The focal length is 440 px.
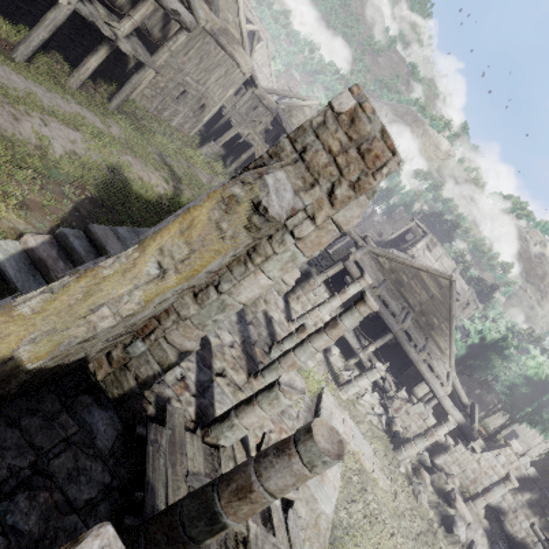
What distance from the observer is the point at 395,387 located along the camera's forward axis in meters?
24.5

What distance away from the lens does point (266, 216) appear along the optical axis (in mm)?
5483

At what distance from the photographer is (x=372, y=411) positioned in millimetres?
19399

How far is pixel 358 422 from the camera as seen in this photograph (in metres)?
17.8

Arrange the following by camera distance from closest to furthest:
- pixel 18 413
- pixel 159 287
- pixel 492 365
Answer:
pixel 159 287
pixel 18 413
pixel 492 365

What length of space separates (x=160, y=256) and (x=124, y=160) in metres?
12.0

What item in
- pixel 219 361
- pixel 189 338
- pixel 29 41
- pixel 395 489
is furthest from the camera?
pixel 395 489

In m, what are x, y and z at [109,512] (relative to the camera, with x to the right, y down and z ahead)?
(-2.16, 3.17, 6.11)

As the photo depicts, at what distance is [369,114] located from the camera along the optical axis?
19.4ft

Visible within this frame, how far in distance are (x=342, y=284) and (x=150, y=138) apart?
41.6 ft

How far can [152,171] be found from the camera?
17885 mm

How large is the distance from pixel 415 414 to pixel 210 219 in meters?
18.3

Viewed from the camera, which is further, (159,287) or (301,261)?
(301,261)

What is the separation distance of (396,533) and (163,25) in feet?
72.6

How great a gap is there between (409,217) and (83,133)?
221ft

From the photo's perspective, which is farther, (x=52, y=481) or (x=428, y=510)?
(x=428, y=510)

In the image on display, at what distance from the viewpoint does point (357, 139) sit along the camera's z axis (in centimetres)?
599

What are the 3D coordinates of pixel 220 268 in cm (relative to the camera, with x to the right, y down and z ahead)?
(-76, -9, 651)

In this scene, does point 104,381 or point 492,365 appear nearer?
point 104,381

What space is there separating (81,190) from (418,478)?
16530mm

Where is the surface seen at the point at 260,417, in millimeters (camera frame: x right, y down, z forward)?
(-231, 2649, 8230)

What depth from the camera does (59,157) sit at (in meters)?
12.4

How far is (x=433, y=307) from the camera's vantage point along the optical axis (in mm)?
24359
